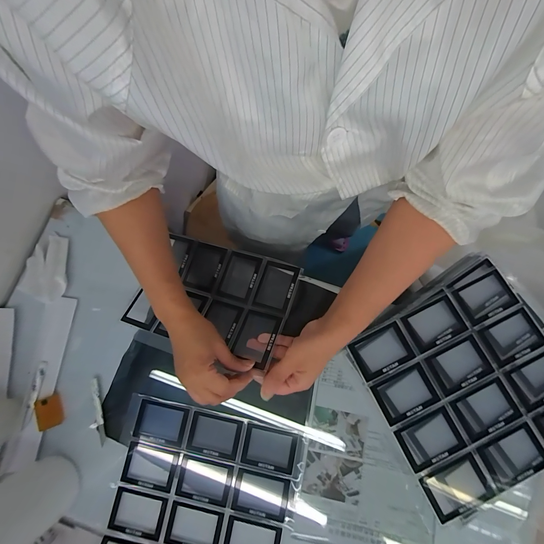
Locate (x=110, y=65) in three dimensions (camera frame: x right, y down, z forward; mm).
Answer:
(-83, -106, 139)

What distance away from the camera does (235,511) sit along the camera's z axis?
16.95 inches

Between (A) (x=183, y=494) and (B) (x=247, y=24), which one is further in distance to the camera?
(A) (x=183, y=494)

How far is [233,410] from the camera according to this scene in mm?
462

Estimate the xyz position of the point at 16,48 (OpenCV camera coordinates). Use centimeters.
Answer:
(-13.9, -12.2, 14.8)

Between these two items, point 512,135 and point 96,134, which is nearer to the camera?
point 512,135

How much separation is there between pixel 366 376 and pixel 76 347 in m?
0.52

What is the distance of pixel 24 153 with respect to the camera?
1.759 ft

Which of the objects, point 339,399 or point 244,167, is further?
point 339,399

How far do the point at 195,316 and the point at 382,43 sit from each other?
1.058 feet

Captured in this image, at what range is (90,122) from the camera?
0.20 m

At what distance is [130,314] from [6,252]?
27.3 cm

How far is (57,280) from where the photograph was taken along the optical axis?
0.50 meters

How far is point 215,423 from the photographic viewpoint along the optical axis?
0.46 m

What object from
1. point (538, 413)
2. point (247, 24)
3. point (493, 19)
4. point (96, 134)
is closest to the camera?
point (493, 19)

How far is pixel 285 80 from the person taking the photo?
190 mm

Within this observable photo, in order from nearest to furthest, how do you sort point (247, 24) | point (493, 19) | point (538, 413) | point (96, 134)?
point (493, 19)
point (247, 24)
point (96, 134)
point (538, 413)

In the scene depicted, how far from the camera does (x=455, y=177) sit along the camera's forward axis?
224 mm

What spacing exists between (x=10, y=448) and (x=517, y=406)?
31.65 inches

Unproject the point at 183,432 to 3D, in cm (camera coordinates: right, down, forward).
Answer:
(-14.9, 26.9, 45.5)

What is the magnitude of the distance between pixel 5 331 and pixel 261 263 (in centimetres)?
48.6

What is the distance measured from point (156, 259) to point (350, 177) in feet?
0.84

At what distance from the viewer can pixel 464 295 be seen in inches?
16.88
